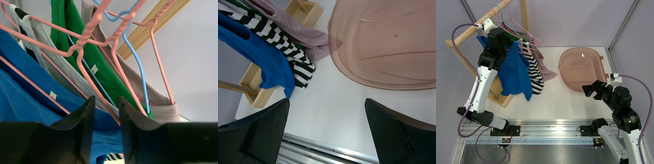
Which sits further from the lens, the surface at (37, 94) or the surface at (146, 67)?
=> It would be the surface at (146, 67).
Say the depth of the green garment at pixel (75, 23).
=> About 0.224 m from the camera.
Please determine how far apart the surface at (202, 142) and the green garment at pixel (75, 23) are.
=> Around 0.238 m, point to point.
